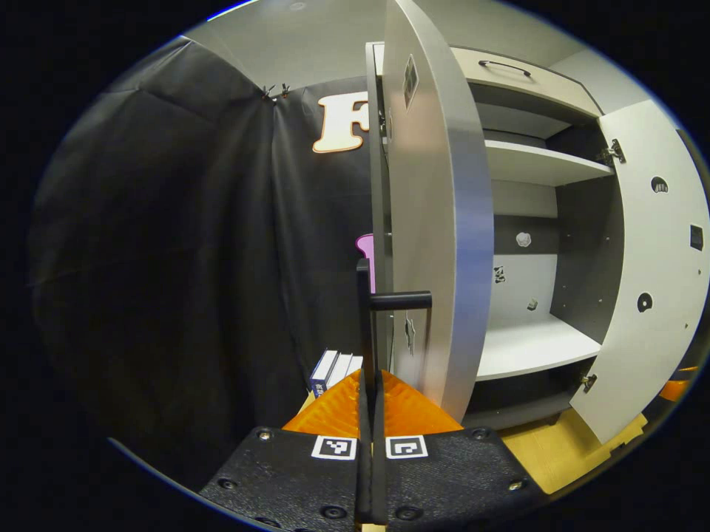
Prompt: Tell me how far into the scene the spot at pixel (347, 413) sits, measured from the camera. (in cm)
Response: 8.7 centimeters.

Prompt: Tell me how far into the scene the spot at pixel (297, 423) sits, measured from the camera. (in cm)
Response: 7.8 centimeters.

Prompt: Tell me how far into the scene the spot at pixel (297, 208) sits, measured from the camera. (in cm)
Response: 38.6 centimeters.

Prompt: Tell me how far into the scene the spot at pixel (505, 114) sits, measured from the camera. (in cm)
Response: 17.1 centimeters.

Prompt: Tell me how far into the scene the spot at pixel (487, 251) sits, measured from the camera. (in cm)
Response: 7.9 centimeters.

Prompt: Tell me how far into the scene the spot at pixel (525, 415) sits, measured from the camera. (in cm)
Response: 15.7 centimeters.

